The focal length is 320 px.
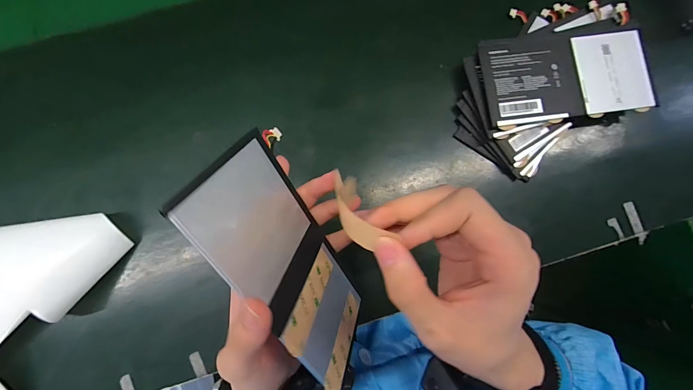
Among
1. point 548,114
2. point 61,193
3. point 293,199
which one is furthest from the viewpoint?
point 61,193

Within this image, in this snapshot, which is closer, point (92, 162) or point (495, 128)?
point (495, 128)

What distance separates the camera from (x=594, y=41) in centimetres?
31.8

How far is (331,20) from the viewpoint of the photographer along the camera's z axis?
1.172ft

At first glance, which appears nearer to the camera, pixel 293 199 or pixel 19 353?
pixel 293 199

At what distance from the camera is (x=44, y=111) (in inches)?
13.89

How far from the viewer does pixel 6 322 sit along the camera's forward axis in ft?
0.962

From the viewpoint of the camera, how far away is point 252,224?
0.190 m

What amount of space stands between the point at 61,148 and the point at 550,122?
509mm

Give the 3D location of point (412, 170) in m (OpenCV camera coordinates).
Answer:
(0.070, -0.025, 0.331)

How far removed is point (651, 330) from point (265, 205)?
2.472ft

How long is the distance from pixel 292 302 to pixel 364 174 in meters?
0.168

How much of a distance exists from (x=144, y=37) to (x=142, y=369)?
345mm

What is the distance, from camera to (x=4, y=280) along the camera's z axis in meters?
0.288

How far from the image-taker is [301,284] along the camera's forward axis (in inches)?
8.32

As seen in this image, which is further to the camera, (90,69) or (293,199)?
(90,69)

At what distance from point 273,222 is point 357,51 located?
240 millimetres

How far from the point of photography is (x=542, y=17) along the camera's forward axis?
0.348m

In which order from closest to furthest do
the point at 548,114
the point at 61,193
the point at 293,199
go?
the point at 293,199, the point at 548,114, the point at 61,193

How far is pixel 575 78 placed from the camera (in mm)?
313

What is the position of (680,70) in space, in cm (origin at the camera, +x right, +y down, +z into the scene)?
(56.2, -20.9, 51.8)

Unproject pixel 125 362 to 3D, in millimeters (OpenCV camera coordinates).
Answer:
(-217, 165, 316)

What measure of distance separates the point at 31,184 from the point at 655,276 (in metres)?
0.916
